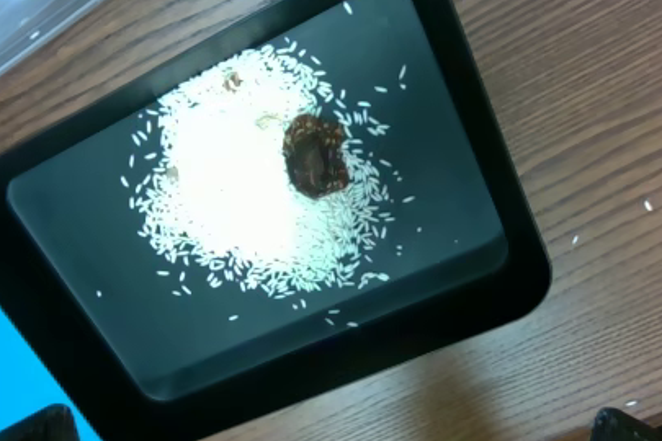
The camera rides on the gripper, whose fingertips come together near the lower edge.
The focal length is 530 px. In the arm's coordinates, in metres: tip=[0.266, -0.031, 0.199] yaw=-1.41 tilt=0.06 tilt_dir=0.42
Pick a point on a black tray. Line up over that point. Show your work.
Black tray: pixel (169, 376)
Going straight down, the gripper lands at: (339, 170)
Gap right in the picture: about -0.108 m
Gap up in the picture: about -0.137 m
Picture right, in the arm's axes = (cos(yaw), sin(yaw)) = (cos(-1.41), sin(-1.41)) = (0.160, -0.987)
Picture up, in the arm's axes = (-sin(yaw), cos(yaw)) = (0.987, 0.160)
Move = gap right * picture right + gap up * picture up = -0.108 * (0.160, -0.987) + (-0.137) * (0.987, 0.160) = (-0.152, 0.085) m
Target = tip + move = (0.266, -0.031) + (-0.152, 0.085) = (0.114, 0.054) m
Length of the move = sqrt((-0.152)^2 + 0.085^2) = 0.174 m
Lined up already (within 0.02 m)? 0.174 >= 0.02, so no
